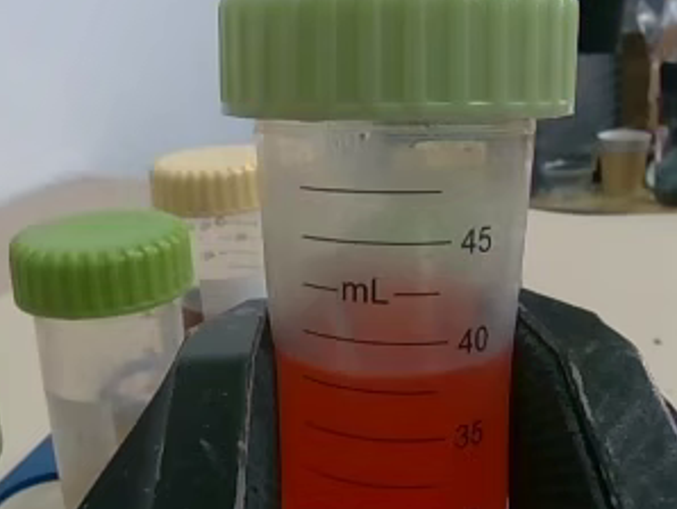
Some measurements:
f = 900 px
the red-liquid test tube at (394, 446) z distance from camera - 3.3 inches
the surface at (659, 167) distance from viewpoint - 49.9 inches
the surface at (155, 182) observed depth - 9.2 inches
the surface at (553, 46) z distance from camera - 3.2 inches
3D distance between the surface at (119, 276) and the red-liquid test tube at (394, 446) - 3.5 inches
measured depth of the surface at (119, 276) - 6.3 inches
